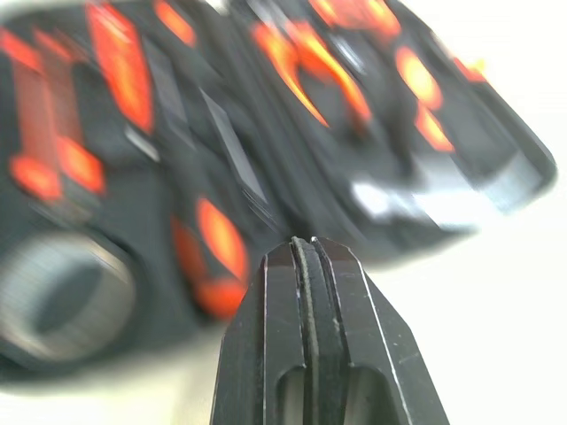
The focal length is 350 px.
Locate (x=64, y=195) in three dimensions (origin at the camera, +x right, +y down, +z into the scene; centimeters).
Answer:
(-9.5, -0.8, 14.7)

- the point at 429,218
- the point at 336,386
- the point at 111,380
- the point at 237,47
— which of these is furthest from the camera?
the point at 237,47

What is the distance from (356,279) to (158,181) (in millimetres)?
113

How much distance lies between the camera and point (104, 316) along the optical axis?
0.120 metres

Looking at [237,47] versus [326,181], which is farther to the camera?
[237,47]

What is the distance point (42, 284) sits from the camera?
12.5 cm

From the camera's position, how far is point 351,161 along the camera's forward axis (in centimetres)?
17.0

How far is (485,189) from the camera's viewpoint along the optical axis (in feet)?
0.540

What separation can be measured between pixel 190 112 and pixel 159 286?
9.9 centimetres

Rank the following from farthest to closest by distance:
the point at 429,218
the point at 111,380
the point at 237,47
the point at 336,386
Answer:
the point at 237,47 → the point at 429,218 → the point at 111,380 → the point at 336,386

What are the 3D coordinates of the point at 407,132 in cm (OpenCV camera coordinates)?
(6.5, -4.3, 18.2)

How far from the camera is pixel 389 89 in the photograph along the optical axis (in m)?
0.202

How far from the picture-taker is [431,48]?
230mm

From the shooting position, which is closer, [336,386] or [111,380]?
[336,386]

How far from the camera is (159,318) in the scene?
0.119m

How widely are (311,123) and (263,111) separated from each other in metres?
0.027

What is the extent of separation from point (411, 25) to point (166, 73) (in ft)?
0.575

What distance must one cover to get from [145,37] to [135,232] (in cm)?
15.2

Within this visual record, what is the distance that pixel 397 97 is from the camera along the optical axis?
19.8 centimetres

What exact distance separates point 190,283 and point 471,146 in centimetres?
15.5

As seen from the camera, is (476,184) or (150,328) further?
(476,184)

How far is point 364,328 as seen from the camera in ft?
0.197

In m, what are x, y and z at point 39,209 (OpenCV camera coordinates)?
(-0.103, -0.002, 0.142)
